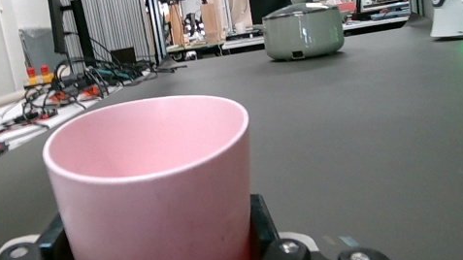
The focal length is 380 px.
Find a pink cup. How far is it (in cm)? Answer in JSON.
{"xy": [141, 221], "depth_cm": 9.8}
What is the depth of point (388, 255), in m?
0.20
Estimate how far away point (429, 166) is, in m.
0.30
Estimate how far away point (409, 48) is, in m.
0.99
